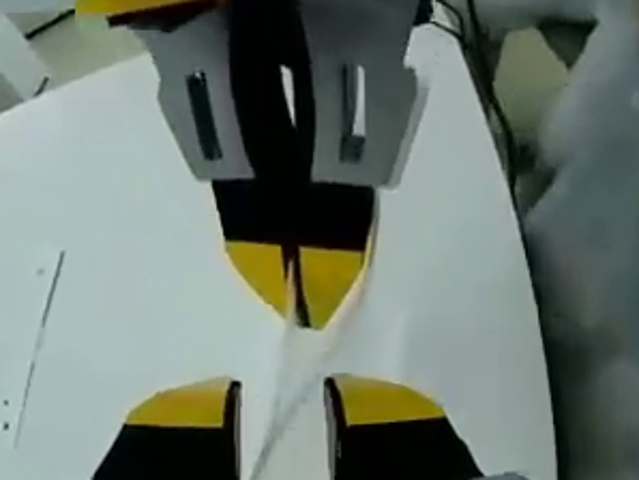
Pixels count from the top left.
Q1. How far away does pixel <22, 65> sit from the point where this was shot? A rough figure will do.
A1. approximately 98 in

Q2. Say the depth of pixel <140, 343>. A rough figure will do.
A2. approximately 18 in

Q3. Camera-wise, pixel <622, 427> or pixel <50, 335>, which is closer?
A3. pixel <622, 427>

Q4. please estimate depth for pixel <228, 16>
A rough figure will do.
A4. approximately 4 in

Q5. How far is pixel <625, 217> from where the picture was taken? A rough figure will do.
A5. approximately 11 in

